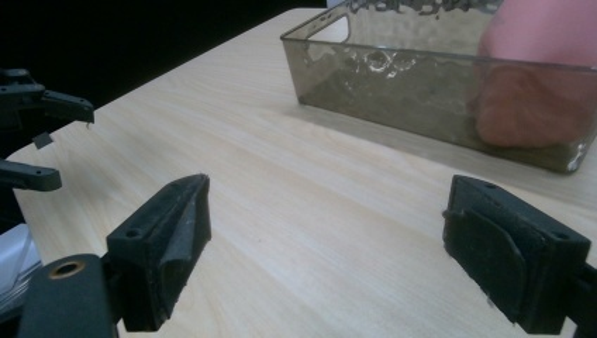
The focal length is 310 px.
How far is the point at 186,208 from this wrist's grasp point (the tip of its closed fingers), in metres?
0.050

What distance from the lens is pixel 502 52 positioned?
0.193 metres

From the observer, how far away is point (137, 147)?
36.2cm

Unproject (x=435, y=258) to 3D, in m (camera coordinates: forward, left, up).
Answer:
(0.185, -0.084, -0.054)

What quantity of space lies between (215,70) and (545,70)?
43.3 cm

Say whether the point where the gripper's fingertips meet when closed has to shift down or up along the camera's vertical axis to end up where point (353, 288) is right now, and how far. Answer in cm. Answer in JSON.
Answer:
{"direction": "down", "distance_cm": 6.5}

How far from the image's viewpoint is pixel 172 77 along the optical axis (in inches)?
20.26

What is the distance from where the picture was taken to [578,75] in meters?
0.166

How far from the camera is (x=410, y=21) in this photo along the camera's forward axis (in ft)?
1.183

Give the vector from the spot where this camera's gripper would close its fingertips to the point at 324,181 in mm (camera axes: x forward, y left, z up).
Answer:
(142, -13, -3)

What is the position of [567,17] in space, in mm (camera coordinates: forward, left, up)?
(168, -148, 83)

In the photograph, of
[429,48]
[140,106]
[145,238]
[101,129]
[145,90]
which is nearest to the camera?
[145,238]

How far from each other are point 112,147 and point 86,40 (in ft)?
1.784

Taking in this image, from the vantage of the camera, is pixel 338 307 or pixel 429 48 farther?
pixel 429 48

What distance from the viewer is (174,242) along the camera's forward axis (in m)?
0.072

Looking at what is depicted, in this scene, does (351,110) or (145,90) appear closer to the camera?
(351,110)

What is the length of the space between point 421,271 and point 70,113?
33.1 cm

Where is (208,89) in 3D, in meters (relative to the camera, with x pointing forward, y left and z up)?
(0.444, 0.131, 0.115)

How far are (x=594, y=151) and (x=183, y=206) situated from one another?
0.280 metres

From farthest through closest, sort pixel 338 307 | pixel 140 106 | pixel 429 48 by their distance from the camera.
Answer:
pixel 140 106 > pixel 429 48 > pixel 338 307

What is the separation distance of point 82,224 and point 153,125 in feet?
0.527

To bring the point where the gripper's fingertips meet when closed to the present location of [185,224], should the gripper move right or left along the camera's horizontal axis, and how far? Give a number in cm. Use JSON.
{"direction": "left", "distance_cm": 3.8}

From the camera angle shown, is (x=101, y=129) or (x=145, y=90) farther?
(x=145, y=90)

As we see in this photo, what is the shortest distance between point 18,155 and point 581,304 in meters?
0.564

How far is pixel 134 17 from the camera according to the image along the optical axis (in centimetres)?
83.4

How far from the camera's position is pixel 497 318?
155 millimetres

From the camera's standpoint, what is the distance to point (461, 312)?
0.160 metres
